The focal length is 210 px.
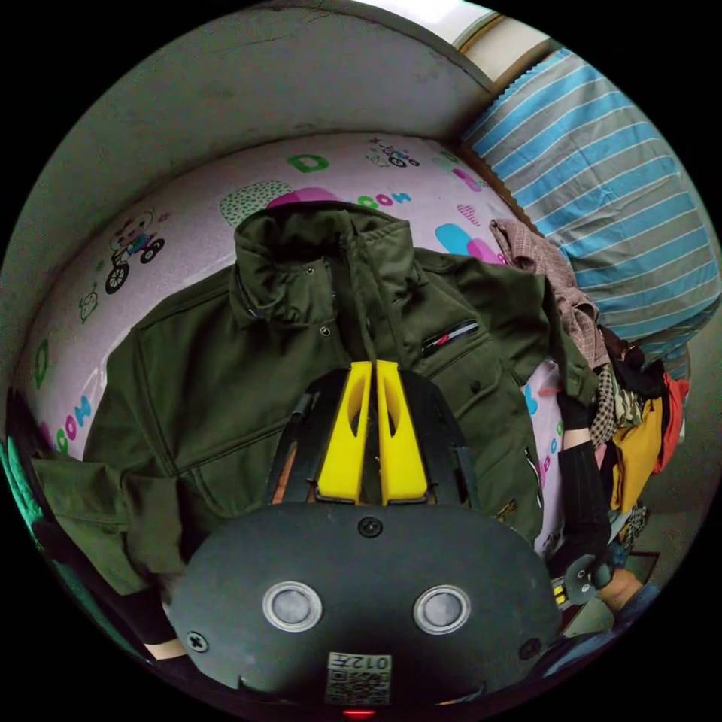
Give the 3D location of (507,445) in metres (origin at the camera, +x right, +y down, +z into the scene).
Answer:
(0.240, 0.132, 0.297)

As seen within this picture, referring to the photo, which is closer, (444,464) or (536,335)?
(444,464)

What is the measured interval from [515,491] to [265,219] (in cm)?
55.7

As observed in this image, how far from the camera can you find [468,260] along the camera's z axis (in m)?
0.300

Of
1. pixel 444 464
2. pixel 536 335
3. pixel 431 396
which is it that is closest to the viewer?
pixel 444 464

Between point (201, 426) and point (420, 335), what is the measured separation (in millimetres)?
276

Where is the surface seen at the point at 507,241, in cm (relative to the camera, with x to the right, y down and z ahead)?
(38.1, -34.2, 43.2)

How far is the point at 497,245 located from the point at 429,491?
63.2 cm

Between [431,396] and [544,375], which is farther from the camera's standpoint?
[544,375]

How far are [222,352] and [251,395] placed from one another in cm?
5.6

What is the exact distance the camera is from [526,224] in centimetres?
56.4

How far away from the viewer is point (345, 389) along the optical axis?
0.327 feet

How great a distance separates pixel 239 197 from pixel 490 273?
0.432m

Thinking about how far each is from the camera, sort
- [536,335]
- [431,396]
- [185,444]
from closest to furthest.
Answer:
[431,396]
[185,444]
[536,335]

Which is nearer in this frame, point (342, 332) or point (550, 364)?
point (342, 332)

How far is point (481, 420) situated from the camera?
28.7cm

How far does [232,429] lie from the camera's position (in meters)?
0.182

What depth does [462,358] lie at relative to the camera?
0.290 m

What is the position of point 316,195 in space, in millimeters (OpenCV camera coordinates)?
(-86, -299, 288)

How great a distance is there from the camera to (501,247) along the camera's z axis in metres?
0.446

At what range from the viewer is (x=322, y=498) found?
60 mm

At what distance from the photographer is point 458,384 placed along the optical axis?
283mm
